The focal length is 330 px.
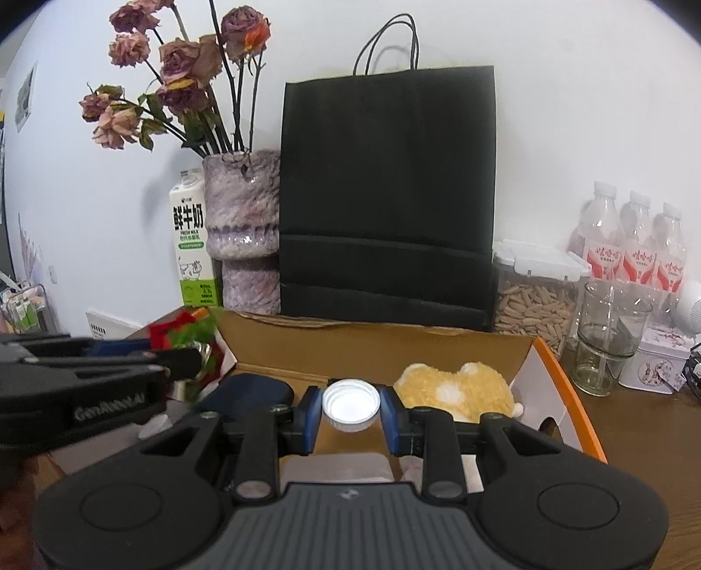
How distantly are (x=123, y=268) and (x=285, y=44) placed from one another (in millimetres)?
712

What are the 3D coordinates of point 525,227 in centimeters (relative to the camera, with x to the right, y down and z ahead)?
(24.0, -12.3, 39.2)

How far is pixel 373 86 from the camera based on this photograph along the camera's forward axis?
0.979ft

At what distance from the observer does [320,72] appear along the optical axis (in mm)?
392

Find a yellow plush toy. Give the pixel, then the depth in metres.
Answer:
(456,390), 0.220 metres

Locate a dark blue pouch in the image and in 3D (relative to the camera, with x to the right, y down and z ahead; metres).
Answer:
(246, 393), at (-0.090, 0.065, 0.263)

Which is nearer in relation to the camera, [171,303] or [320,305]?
[320,305]

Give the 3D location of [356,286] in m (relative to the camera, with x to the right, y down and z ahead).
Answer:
(0.006, -0.036, 0.390)

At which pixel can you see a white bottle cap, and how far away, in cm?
(352, 406), 12.8 cm

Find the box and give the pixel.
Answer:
(377, 347)

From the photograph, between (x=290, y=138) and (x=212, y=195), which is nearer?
(x=290, y=138)

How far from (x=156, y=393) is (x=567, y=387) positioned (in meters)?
0.24

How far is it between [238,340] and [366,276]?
16.3 centimetres

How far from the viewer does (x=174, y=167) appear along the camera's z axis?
560 mm

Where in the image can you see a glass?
[607,338]

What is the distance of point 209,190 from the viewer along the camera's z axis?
0.40 meters

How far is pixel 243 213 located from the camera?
0.40 m

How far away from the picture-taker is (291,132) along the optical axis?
0.35 metres

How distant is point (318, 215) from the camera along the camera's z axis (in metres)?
0.38

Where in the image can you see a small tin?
[662, 362]

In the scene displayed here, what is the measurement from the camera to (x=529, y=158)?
13.88 inches

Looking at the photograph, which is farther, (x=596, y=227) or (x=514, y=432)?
(x=596, y=227)

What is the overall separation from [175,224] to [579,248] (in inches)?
23.73
